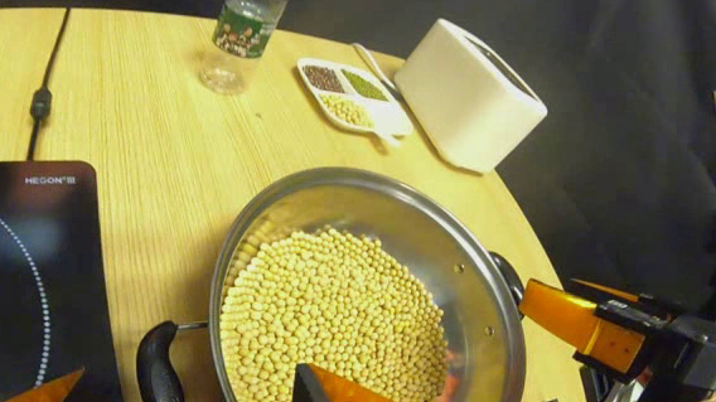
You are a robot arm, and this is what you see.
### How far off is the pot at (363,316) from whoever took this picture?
By my estimate, the pot at (363,316) is 0.309 meters from the camera.

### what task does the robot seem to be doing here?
probably handling or scooping beans

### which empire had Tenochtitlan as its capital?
the Aztec Empire

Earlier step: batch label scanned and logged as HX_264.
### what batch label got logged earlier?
The logged batch label was HX_264.

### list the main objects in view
pot, beans, cooktop, bottle, divided dish, white box, table

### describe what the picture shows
A metal pot of pale yellow beans sits on a wooden table near a black cooktop, a clear bottle, a divided dish and a white box, with orange-tipped grippers at the edges.

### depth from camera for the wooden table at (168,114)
The z-distance from the camera to the wooden table at (168,114) is 0.379 meters.

